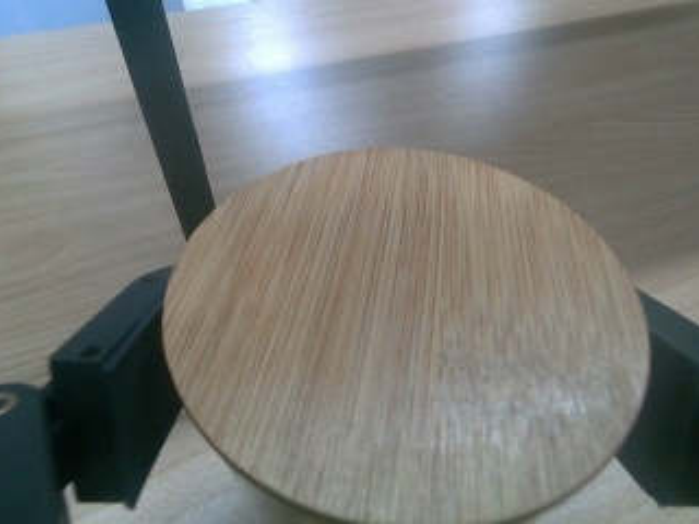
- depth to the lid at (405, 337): 58 millimetres.
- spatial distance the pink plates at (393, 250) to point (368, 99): Not visible.
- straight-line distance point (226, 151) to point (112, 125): 74 millimetres.
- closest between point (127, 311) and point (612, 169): Point (127, 311).
